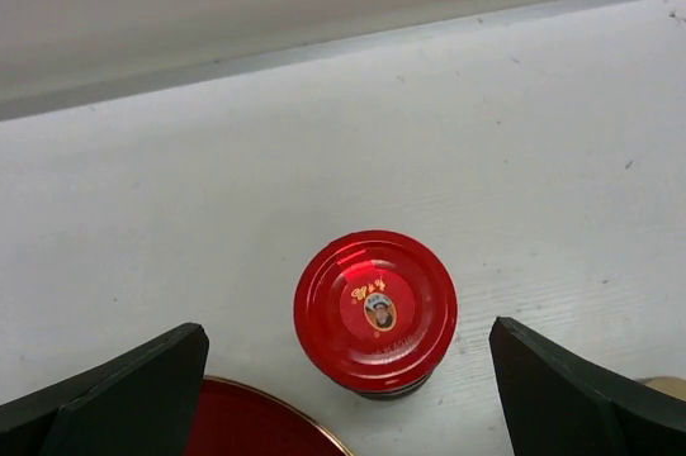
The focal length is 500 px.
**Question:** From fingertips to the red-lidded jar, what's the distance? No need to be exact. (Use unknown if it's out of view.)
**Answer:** 0.05 metres

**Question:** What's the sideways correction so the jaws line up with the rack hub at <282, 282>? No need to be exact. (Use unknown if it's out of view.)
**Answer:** unknown

